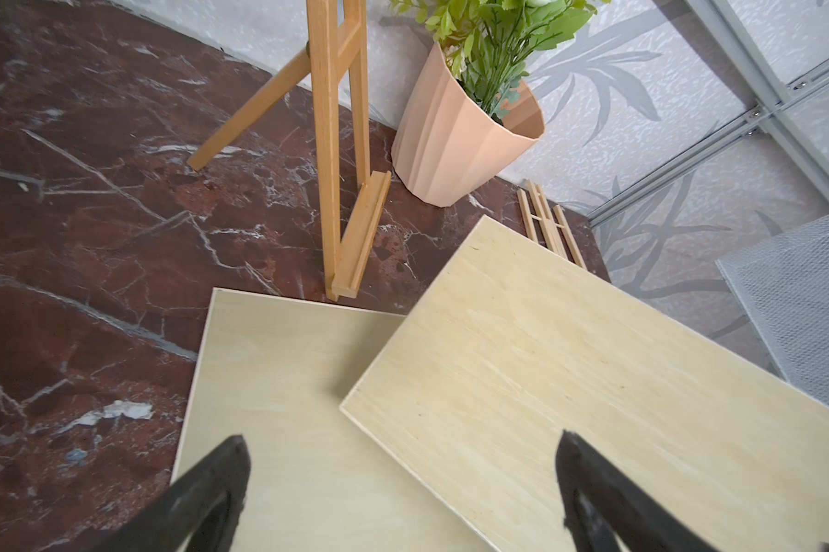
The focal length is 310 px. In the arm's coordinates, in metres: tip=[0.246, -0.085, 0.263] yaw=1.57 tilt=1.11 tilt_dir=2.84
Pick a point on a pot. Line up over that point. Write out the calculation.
Pot: pixel (453, 148)
Where the gripper would land: (262, 469)
Offset right in the image ≈ 0.153 m
Offset up in the image ≈ 0.361 m
Image right, in the arm's axes = (cos(yaw), sin(yaw)) = (cos(1.57), sin(1.57)) = (0.001, 1.000)
Image up, in the arm's axes = (-sin(yaw), cos(yaw)) = (-1.000, 0.001)
Move = offset right * image right + offset up * image up = 0.153 * (0.001, 1.000) + 0.361 * (-1.000, 0.001) = (-0.361, 0.153) m
Target = tip + move = (0.246, -0.085) + (-0.361, 0.153) = (-0.115, 0.068) m
Length of the move = sqrt((-0.361)^2 + 0.153^2) = 0.392 m
Lined up before moving (within 0.02 m)? 0.392 >= 0.02, so no
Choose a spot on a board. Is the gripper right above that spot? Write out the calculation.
Board: pixel (524, 353)
Where the gripper would land: (262, 469)
Offset right in the image ≈ 0.212 m
Offset up in the image ≈ 0.096 m
Image right, in the arm's axes = (cos(yaw), sin(yaw)) = (cos(1.57), sin(1.57)) = (0.001, 1.000)
Image up, in the arm's axes = (-sin(yaw), cos(yaw)) = (-1.000, 0.001)
Move = offset right * image right + offset up * image up = 0.212 * (0.001, 1.000) + 0.096 * (-1.000, 0.001) = (-0.096, 0.212) m
Target = tip + move = (0.246, -0.085) + (-0.096, 0.212) = (0.150, 0.127) m
Length of the move = sqrt((-0.096)^2 + 0.212^2) = 0.233 m
Lined up (within 0.02 m)? 0.233 >= 0.02, so no
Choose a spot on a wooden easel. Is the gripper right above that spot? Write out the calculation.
Wooden easel: pixel (334, 52)
Where the gripper would land: (262, 469)
Offset right in the image ≈ -0.039 m (measured parallel to the ground, though from here the point appears right of the landing spot)
Offset up in the image ≈ 0.233 m
Image right, in the arm's axes = (cos(yaw), sin(yaw)) = (cos(1.57), sin(1.57)) = (0.001, 1.000)
Image up, in the arm's axes = (-sin(yaw), cos(yaw)) = (-1.000, 0.001)
Move = offset right * image right + offset up * image up = -0.039 * (0.001, 1.000) + 0.233 * (-1.000, 0.001) = (-0.233, -0.039) m
Target = tip + move = (0.246, -0.085) + (-0.233, -0.039) = (0.013, -0.124) m
Length of the move = sqrt((-0.233)^2 + (-0.039)^2) = 0.236 m
Lined up (within 0.02 m)? 0.236 >= 0.02, so no
